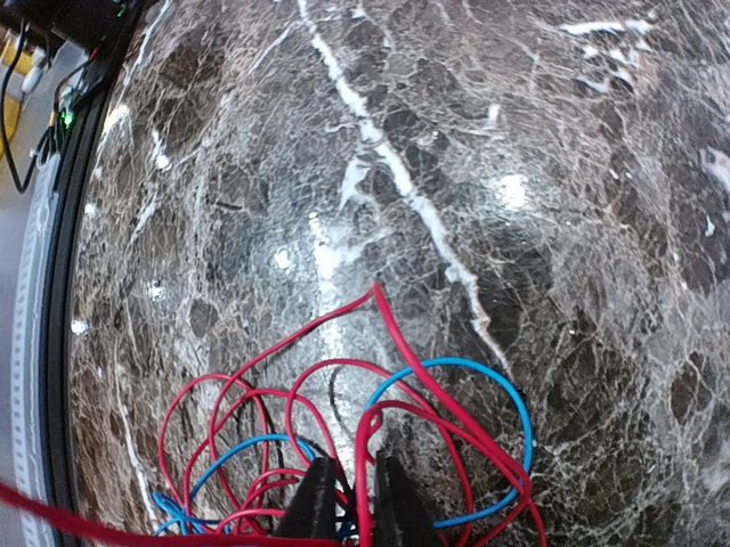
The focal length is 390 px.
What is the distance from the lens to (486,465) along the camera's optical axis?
97mm

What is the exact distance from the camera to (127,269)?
18.6cm

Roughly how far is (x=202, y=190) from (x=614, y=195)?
0.168m

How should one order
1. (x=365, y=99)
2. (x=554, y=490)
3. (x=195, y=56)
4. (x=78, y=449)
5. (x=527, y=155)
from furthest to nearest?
(x=195, y=56) → (x=78, y=449) → (x=365, y=99) → (x=527, y=155) → (x=554, y=490)

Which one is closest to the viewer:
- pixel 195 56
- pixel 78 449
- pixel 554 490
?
pixel 554 490

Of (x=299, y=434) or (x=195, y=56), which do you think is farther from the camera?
(x=195, y=56)

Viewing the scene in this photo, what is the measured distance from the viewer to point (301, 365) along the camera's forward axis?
0.424ft

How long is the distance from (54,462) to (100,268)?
14.0 cm

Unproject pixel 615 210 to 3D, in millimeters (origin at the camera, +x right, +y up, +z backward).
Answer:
(78, 19, -98)

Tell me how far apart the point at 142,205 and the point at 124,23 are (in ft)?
0.856

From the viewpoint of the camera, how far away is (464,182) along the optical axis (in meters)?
0.120

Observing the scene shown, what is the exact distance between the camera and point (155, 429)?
15.2 cm

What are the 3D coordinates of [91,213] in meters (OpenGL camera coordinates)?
(-0.178, 0.041, -0.222)

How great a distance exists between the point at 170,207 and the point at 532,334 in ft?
0.560

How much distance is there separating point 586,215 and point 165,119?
226 millimetres

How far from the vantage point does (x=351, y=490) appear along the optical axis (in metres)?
0.075

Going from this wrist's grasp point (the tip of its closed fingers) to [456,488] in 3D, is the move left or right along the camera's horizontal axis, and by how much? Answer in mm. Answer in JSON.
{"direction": "right", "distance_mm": 29}

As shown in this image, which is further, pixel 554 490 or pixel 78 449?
pixel 78 449

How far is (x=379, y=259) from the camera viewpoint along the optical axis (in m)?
0.127

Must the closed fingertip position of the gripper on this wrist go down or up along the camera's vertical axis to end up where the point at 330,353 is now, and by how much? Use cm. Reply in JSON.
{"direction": "up", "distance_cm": 2.6}

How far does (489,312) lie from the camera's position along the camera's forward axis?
4.25 inches

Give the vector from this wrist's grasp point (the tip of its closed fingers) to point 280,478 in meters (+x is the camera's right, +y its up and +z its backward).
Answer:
(-0.026, -0.019, -0.028)

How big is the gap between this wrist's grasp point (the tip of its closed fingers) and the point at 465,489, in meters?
0.033

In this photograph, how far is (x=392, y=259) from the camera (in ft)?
0.409

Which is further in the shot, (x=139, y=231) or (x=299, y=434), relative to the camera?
(x=139, y=231)

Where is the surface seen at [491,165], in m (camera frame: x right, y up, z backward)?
(0.044, 0.035, -0.118)

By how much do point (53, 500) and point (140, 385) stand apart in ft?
0.500
